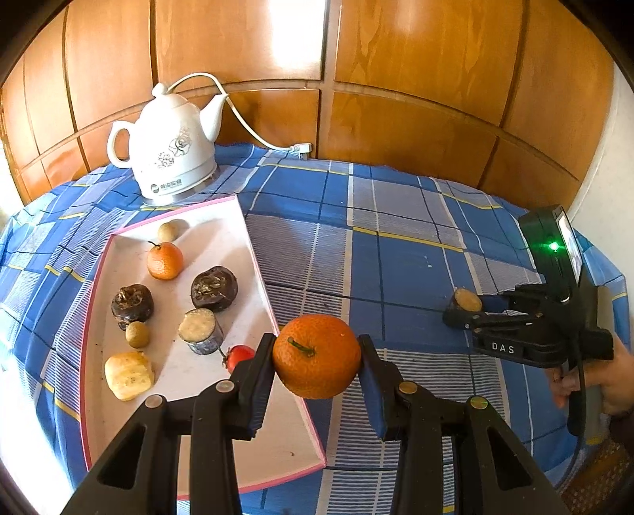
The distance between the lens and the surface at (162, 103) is 24.4 cm.
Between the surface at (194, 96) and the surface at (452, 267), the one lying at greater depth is the surface at (194, 96).
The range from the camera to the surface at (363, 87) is 35.1 cm.
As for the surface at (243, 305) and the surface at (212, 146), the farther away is the surface at (212, 146).
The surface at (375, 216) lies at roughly 33.3 cm from the camera.
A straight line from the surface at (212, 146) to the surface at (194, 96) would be 19.1 cm long.
